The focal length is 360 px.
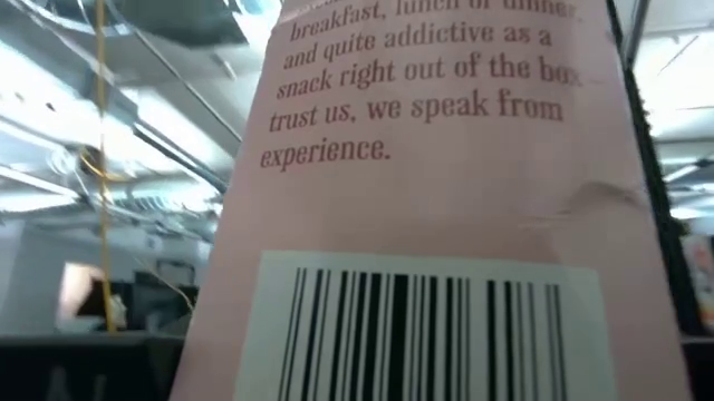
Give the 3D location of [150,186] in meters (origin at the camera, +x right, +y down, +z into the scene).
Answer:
(-2.343, -0.200, 4.009)

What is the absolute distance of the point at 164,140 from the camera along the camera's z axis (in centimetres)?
348.6

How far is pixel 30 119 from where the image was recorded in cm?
272.5

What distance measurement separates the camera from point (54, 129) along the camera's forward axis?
2869 millimetres

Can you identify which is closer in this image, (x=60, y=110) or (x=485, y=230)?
(x=485, y=230)

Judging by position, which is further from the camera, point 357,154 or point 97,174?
point 97,174

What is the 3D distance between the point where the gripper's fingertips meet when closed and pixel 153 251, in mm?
4982

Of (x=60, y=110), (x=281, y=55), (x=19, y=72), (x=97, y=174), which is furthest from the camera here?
(x=97, y=174)

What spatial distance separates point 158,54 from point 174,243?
8.762 feet

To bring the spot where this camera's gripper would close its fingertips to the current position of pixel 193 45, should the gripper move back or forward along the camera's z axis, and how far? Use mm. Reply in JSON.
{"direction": "forward", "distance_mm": 1935}

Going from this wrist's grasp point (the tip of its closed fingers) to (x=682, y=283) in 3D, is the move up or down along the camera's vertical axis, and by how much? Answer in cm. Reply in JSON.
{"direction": "down", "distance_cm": 10.8}

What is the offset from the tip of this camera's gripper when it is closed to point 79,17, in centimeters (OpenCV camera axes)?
(-152.2, -103.1, 182.1)

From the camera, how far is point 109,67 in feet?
8.62

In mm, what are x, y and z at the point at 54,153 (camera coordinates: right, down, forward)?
(-2793, -470, 3264)

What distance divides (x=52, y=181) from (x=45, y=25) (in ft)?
6.36

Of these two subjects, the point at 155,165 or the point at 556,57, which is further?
the point at 155,165

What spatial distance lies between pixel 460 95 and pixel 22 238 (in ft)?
17.02

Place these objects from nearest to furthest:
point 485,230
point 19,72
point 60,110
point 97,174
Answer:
1. point 485,230
2. point 19,72
3. point 60,110
4. point 97,174

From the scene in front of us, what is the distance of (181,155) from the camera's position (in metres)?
3.67

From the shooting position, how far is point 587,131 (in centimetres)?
6.1

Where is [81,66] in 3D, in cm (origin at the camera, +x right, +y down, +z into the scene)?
(-186.1, -92.7, 239.3)

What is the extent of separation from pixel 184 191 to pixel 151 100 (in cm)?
137.6

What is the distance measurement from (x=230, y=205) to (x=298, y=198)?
0.045 ft

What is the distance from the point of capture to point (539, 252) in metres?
0.05

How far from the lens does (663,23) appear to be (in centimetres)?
249.0

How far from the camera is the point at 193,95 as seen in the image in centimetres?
295.0
